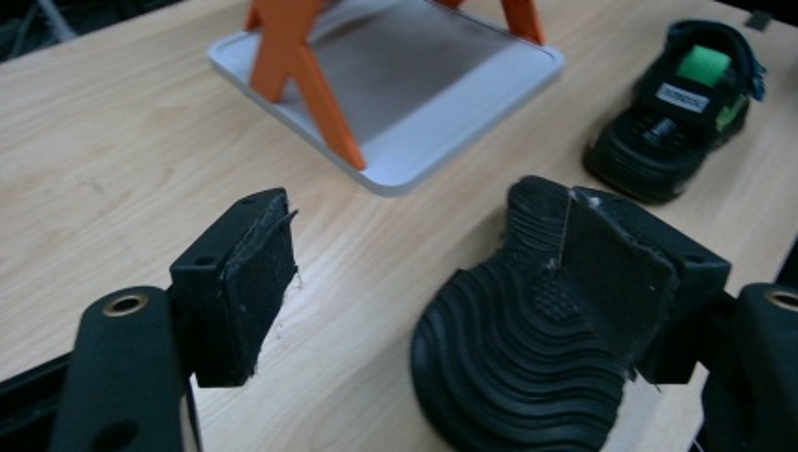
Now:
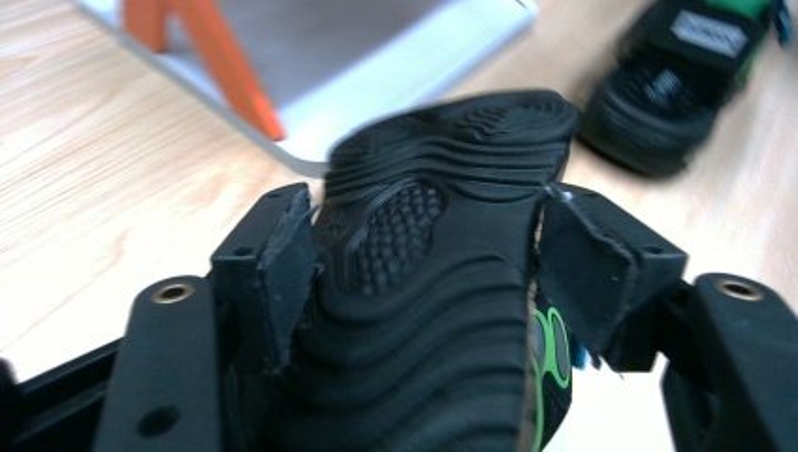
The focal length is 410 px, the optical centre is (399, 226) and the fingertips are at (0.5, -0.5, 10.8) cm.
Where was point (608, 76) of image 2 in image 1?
[614, 121]
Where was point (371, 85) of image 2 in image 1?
[430, 125]
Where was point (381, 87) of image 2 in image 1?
[438, 127]
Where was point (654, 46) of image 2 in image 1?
[643, 103]
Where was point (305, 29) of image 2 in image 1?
[381, 81]
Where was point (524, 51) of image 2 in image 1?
[551, 95]
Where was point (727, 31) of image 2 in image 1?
[694, 96]
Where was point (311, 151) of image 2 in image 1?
[385, 178]
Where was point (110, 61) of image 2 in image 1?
[238, 107]
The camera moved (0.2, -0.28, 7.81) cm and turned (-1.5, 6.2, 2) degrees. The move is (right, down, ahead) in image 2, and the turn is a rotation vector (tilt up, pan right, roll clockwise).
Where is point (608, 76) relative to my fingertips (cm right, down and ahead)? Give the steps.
Same point in image 1: (614, 121)
Lens distortion: small
Corrected for the turn = (614, 121) rotated by (1.5, -6.2, -2) degrees = (558, 108)
Shift in x = 558 - 608 = -50 px
Pixels from centre = 558 - 399 = 159 px
Depth = (focal length · move right - pixels from centre · move ahead) / shift = (410 · 0.2 - 159 · 7.81) / (-50) = (82 - 1241.79) / (-50) = -1159.79 / (-50) = 23.2 cm
Right of the camera ≈ 12.0 cm
Down from the camera ≈ -8.6 cm
From the fingertips = (right, down, depth) - fingertips = (12.0, -8.6, 23.2) - (0.5, -0.5, 10.8) = (11.5, -8.1, 12.4) cm
Would closing now pinch that exact spot? no
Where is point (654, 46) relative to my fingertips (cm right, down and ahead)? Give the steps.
Same point in image 1: (643, 103)
Lens distortion: small
Corrected for the turn = (643, 103) rotated by (1.5, -6.2, -2) degrees = (584, 91)
Shift in x = 584 - 654 = -70 px
Pixels from centre = 584 - 399 = 185 px
Depth = (focal length · move right - pixels from centre · move ahead) / shift = (410 · 0.2 - 185 · 7.81) / (-70) = (82 - 1444.85) / (-70) = -1362.85 / (-70) = 19.5 cm
Right of the camera ≈ 12.3 cm
Down from the camera ≈ -8.6 cm
From the fingertips = (right, down, depth) - fingertips = (12.3, -8.6, 19.5) - (0.5, -0.5, 10.8) = (11.8, -8.1, 8.7) cm
Would closing now pinch that exact spot? no
